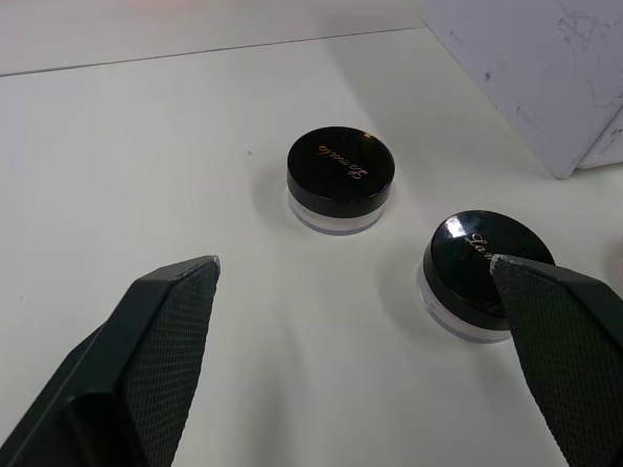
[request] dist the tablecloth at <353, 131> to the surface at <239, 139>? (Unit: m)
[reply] no tablecloth in this image
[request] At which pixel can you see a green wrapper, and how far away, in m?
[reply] not visible
